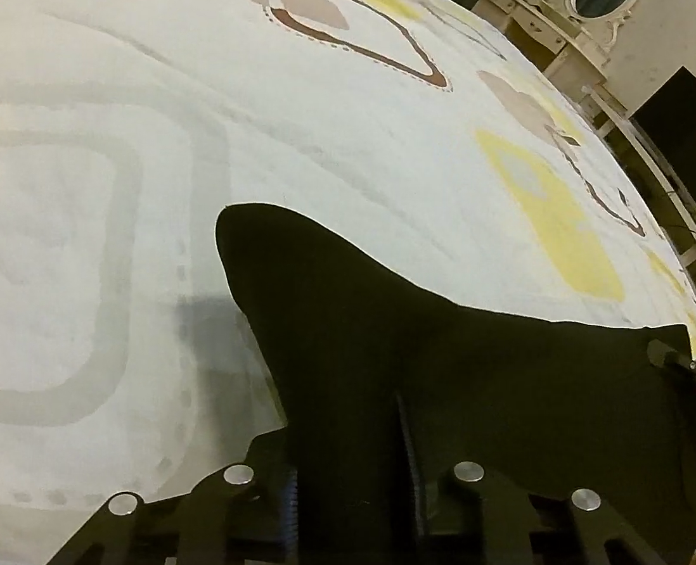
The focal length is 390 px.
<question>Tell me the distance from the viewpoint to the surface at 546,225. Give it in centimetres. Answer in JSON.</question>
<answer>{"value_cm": 33.0}</answer>
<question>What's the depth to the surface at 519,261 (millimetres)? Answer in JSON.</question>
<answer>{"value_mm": 263}</answer>
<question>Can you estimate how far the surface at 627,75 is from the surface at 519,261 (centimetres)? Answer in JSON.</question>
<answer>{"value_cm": 253.6}</answer>
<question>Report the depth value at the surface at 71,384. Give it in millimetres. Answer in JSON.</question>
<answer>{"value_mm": 98}</answer>
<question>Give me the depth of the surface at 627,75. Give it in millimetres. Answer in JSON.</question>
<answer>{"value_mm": 1705}</answer>
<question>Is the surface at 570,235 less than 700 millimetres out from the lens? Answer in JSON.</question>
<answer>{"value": true}</answer>
